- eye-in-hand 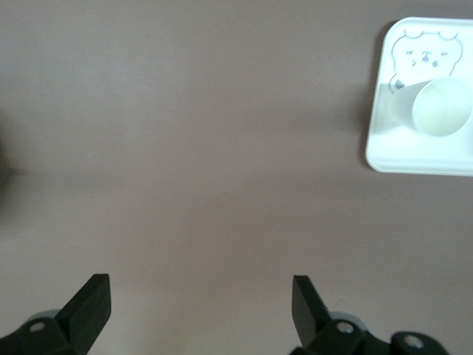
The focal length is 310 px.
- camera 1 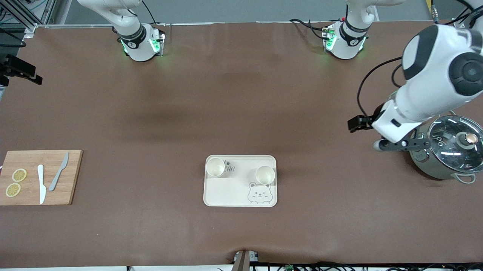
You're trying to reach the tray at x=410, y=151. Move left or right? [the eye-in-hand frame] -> Right
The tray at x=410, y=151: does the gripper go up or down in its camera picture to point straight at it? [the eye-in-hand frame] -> Up
